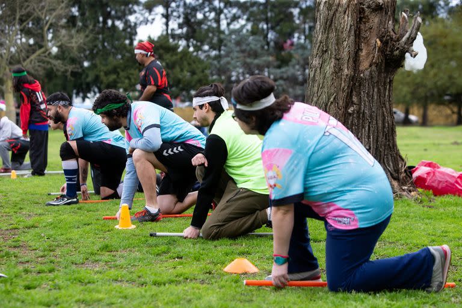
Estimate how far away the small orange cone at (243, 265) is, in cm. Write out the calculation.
Endpoints: (223, 270), (259, 270)
Physical size: about 28.2 cm
Size in pixels = 259 - 223 = 36 px
Focal length: about 520 px
Depth = focal length * physical size / size in pixels = 520 * 28.2 / 36 = 407.3 cm
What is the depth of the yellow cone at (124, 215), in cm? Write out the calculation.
Endpoints: (125, 203), (125, 229)
Physical size: about 27.5 cm
Size in pixels = 229 - 203 = 26 px
Depth = focal length * physical size / size in pixels = 520 * 27.5 / 26 = 550.0 cm
